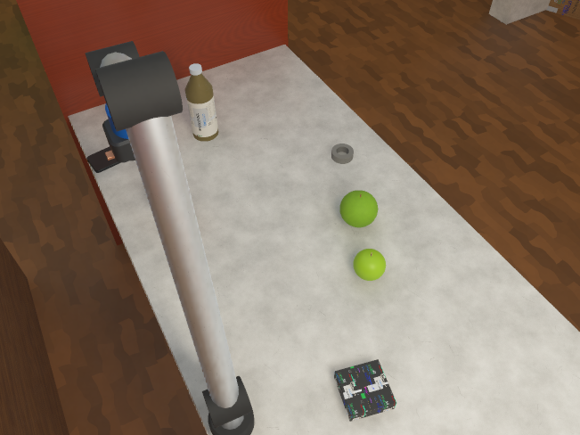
Depth of the box at (364, 389) from the viewer in cm?
=> about 95cm
How much is the distance from the box at (364, 389) to the bottle at (201, 105) in cm?
=> about 77cm
Give me the difference in range between the bottle at (201, 105) and point (355, 418), the first being farther. Measure in cm.
=> about 38cm
